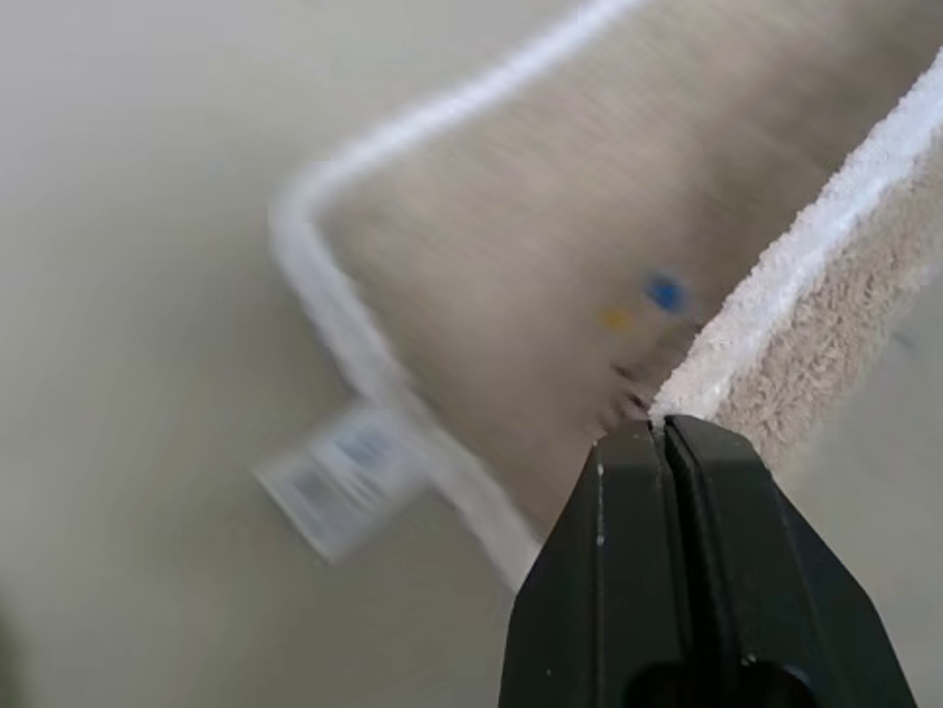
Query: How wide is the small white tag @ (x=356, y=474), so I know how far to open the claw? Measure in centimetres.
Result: Probably around 3.2 centimetres.
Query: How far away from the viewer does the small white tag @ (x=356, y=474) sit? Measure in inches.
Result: Maybe 7.0 inches.
